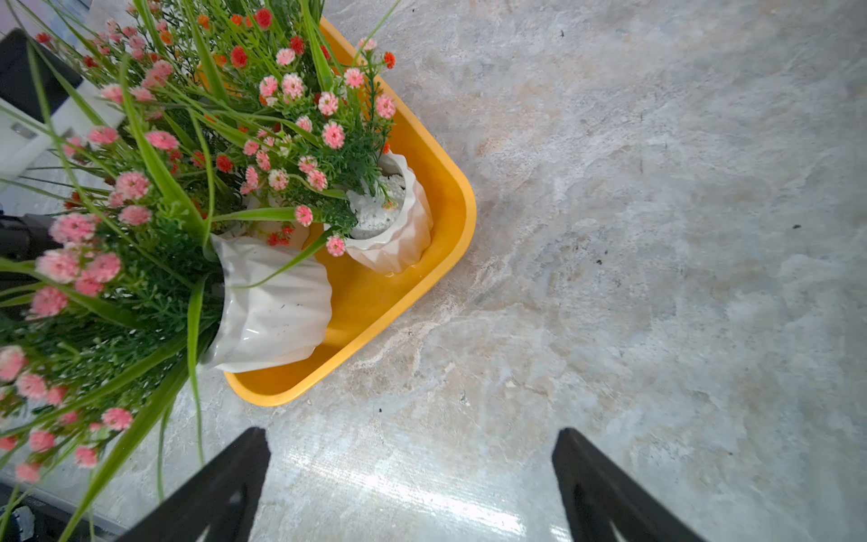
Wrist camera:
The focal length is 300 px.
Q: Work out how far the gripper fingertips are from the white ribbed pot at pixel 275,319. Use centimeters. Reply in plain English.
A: The gap from the gripper tips to the white ribbed pot at pixel 275,319 is around 16.5 centimeters.
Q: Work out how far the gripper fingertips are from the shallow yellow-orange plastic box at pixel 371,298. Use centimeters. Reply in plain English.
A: The gap from the gripper tips to the shallow yellow-orange plastic box at pixel 371,298 is around 24.4 centimeters.
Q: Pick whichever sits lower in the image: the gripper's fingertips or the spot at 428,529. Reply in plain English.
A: The spot at 428,529 is lower in the image.
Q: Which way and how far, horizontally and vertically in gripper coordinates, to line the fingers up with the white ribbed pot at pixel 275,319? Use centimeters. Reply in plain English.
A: In the gripper frame, pointing the fingers straight at the white ribbed pot at pixel 275,319 calls for a shift of 10.4 centimeters to the left and 4.1 centimeters down.
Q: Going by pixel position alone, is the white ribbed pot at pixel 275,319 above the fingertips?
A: Yes.
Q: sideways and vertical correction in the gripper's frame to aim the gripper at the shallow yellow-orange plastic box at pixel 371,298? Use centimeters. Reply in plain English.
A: The sideways and vertical offset from the gripper's axis to the shallow yellow-orange plastic box at pixel 371,298 is 5.0 centimeters to the left and 8.6 centimeters down.
